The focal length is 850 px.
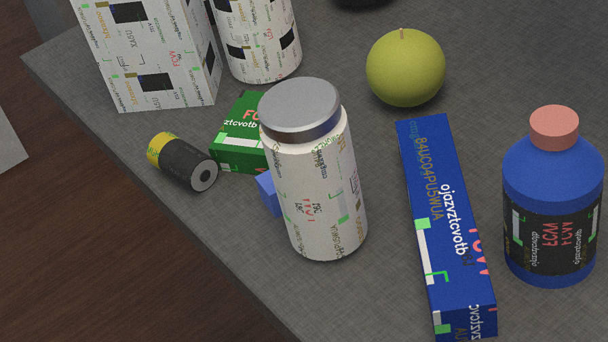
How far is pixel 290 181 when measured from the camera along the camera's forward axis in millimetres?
600

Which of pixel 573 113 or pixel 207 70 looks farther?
pixel 207 70

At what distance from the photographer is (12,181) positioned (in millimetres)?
2092

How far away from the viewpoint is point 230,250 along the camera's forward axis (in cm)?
69.0

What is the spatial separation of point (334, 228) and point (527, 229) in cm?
14.0

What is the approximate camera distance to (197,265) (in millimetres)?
1790

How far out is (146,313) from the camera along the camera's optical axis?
67.86 inches

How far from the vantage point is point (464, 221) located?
2.020 feet

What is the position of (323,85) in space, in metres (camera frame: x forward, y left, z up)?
(0.593, -0.013, 0.060)

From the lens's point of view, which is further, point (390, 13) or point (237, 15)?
point (390, 13)

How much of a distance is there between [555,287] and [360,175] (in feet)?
0.631

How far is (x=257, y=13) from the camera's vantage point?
77.4 cm

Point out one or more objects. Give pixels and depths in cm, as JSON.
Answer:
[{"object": "jar", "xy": [313, 167], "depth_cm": 58.7}, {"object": "battery", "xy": [182, 161], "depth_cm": 72.9}, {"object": "box", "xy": [446, 232], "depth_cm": 61.2}, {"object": "bottle", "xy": [552, 201], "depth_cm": 54.6}]

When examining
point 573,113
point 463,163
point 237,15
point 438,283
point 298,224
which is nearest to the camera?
point 573,113

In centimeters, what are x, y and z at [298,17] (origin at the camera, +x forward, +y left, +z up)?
(90.6, 0.5, 16.2)

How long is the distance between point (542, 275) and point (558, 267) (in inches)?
0.56

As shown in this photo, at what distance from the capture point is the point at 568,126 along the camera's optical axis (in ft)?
1.750

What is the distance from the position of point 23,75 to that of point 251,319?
3.803 feet
